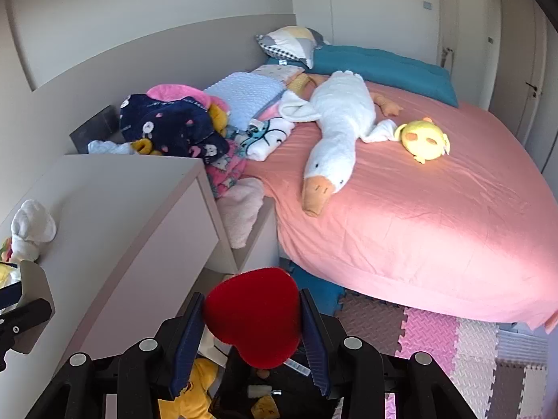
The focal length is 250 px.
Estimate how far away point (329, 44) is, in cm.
152.7
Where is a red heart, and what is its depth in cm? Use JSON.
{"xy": [253, 315], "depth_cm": 10.5}
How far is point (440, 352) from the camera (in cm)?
68.6
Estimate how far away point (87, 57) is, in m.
0.45
